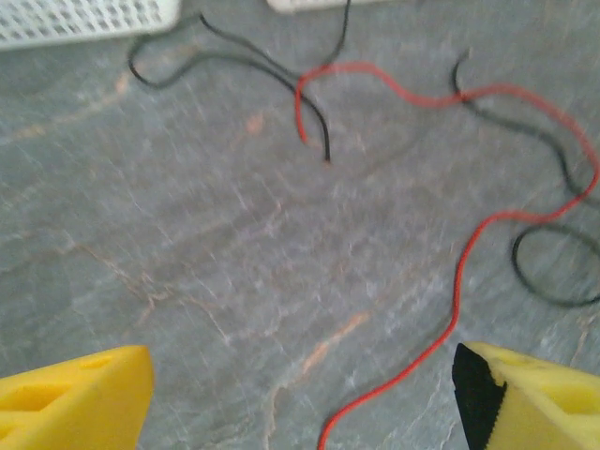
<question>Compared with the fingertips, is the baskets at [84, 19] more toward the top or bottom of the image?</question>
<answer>top</answer>
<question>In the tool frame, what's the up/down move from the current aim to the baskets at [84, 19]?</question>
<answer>up: 9.3 cm</answer>
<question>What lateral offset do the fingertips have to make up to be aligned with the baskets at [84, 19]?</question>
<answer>left: 16.9 cm</answer>
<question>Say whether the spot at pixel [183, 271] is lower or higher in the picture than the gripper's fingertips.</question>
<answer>higher</answer>
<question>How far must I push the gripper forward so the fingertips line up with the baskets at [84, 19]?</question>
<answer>25.3 cm</answer>
